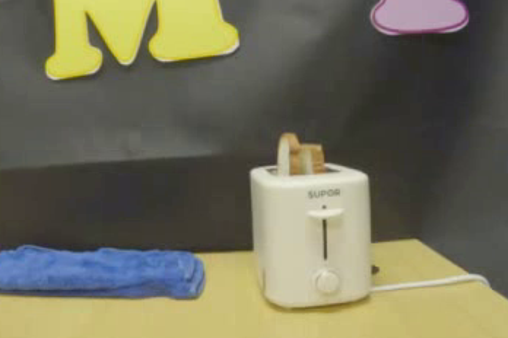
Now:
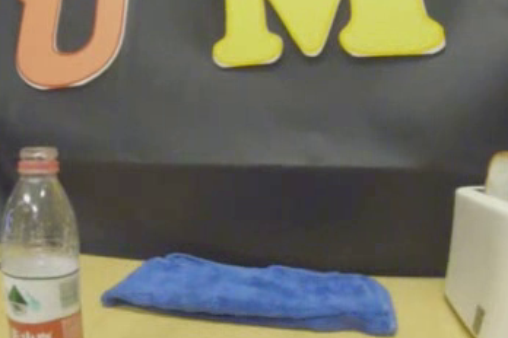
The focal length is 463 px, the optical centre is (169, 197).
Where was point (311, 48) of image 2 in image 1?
[126, 58]
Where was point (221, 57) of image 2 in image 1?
[51, 71]
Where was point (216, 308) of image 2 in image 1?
[47, 285]
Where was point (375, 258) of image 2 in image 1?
[196, 237]
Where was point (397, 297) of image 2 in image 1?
[210, 268]
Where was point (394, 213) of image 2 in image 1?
[208, 196]
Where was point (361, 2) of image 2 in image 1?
[167, 13]
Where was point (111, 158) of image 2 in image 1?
out of view
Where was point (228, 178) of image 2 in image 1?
[61, 177]
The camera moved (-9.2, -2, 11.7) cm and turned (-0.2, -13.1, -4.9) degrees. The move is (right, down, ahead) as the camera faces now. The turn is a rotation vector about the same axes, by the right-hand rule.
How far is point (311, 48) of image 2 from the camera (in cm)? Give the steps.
Match in image 1: (126, 58)
Lens distortion: too large to triangulate
Estimated depth ≈ 64.0 cm
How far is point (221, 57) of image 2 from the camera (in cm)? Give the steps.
Match in image 1: (51, 71)
Lens distortion: too large to triangulate
Estimated depth ≈ 72.2 cm
